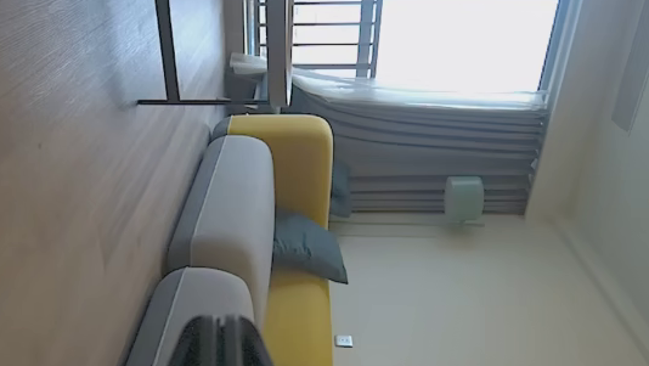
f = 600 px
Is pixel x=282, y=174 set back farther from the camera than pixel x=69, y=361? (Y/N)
Y

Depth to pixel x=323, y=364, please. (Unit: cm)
244 cm

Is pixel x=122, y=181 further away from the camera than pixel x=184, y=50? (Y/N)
N

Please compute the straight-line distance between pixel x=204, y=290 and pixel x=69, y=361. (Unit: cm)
66 cm

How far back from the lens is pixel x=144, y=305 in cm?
180 cm

